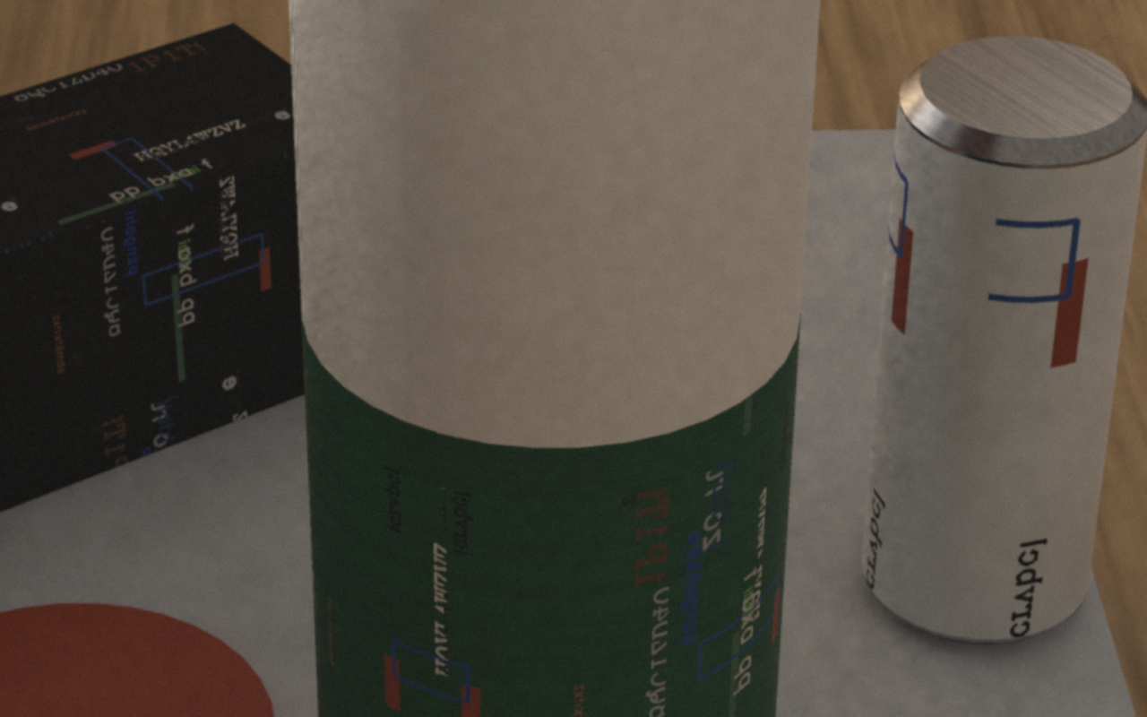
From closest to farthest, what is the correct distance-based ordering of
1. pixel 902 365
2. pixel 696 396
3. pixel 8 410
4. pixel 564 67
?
pixel 564 67 < pixel 696 396 < pixel 902 365 < pixel 8 410

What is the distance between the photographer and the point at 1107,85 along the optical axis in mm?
672

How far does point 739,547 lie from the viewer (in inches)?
21.78

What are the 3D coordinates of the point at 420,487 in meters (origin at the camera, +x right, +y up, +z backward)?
(-0.026, -0.022, -0.534)

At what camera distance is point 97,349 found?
759mm

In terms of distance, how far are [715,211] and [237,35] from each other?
0.34 meters

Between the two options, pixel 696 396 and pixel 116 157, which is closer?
pixel 696 396

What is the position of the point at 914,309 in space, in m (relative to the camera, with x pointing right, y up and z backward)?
(0.074, 0.011, -0.685)

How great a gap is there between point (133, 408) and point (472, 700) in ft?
0.79

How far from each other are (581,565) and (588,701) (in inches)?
1.19

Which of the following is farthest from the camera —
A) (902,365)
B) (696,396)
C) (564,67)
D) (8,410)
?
(8,410)

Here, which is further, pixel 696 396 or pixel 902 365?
pixel 902 365

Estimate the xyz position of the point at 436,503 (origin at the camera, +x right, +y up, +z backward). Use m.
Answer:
(-0.023, -0.024, -0.534)

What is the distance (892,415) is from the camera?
705 mm

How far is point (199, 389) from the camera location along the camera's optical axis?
2.575ft

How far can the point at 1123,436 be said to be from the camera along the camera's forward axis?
0.80m

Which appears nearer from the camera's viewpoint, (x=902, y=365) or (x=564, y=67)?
(x=564, y=67)

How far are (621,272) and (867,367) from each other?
32.5 centimetres

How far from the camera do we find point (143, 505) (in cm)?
76.9

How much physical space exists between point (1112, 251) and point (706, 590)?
16.5 cm

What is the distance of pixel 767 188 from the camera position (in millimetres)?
515

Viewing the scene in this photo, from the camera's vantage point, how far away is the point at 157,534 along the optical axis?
75.9cm

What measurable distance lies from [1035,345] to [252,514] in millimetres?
202
